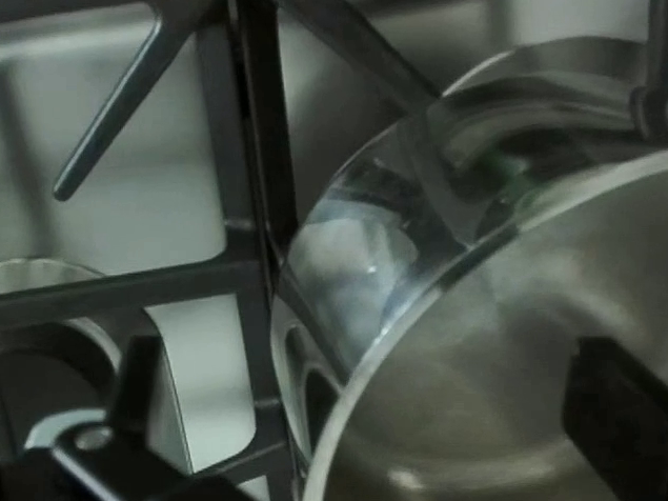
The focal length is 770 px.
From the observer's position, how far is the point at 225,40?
24.7 cm

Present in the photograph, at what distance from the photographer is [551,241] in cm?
28.3

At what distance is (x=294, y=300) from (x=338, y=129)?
0.077 m

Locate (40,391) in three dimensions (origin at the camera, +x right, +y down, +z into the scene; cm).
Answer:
(-12.2, 5.8, 30.5)

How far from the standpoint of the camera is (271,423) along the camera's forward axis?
0.299 metres

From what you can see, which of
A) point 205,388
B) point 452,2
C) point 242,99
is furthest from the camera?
point 205,388

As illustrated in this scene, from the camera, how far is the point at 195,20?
0.740ft

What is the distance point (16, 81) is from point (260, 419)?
0.159 m

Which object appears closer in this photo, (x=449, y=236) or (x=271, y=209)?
(x=449, y=236)

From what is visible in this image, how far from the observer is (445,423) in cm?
29.2

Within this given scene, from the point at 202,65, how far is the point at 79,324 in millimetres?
130

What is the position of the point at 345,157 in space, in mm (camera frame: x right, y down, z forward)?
(3, -33, 280)

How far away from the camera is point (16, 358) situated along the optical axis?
0.298 meters

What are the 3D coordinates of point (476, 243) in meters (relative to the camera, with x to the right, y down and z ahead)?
(0.028, -0.001, 0.165)

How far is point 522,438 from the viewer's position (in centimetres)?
29.4

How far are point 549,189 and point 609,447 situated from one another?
5.2cm

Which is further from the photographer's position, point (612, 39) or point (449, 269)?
point (612, 39)

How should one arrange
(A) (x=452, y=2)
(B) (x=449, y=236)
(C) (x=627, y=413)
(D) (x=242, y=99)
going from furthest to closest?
1. (A) (x=452, y=2)
2. (D) (x=242, y=99)
3. (B) (x=449, y=236)
4. (C) (x=627, y=413)

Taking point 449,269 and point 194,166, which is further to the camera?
point 194,166

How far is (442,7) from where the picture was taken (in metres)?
0.295

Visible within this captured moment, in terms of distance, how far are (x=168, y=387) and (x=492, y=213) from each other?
0.719 feet

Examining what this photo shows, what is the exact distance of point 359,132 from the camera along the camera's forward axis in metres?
0.277

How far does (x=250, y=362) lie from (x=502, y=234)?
0.159 metres
